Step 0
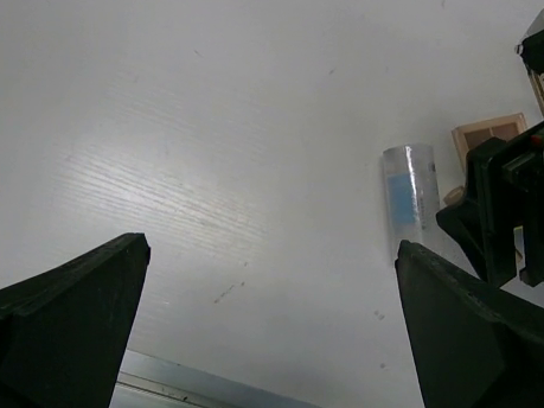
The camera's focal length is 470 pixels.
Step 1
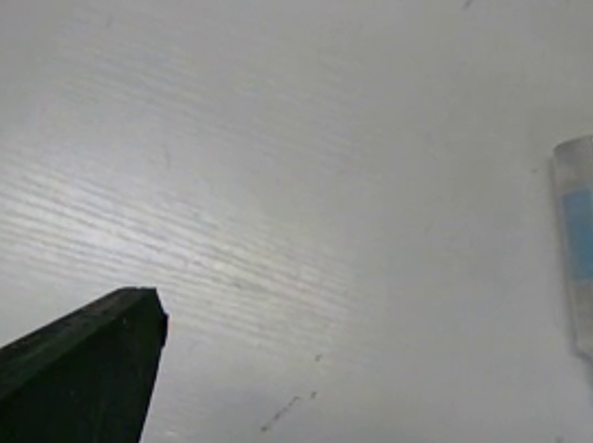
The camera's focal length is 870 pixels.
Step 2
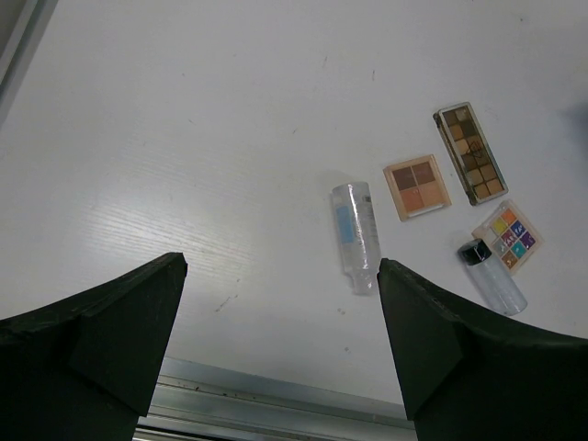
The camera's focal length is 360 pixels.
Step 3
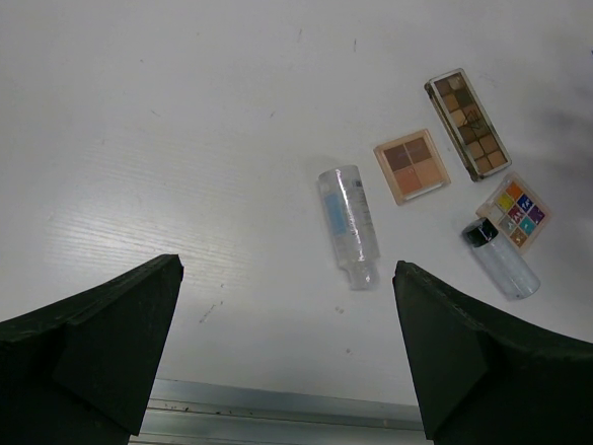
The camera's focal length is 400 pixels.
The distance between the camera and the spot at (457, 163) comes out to 0.451 m.
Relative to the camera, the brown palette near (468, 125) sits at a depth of 0.457 m.
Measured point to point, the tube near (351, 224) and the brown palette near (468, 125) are 0.203 m apart.
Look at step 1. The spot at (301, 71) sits 0.402 m from the camera.
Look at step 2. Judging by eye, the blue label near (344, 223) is 0.386 m from the camera.
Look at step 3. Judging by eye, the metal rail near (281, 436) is 0.368 m from the camera.
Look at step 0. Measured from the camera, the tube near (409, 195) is 0.362 m away.
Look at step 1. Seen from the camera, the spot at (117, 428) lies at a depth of 0.138 m.
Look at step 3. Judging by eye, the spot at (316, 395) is 0.379 m from the camera.
